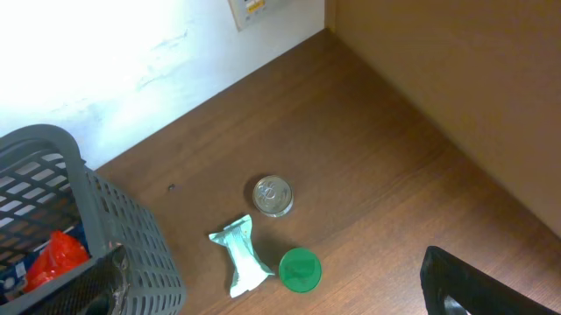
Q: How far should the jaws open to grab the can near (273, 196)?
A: 8.0 centimetres
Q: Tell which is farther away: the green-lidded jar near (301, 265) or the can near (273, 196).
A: the can
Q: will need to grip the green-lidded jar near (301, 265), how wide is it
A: 6.4 centimetres
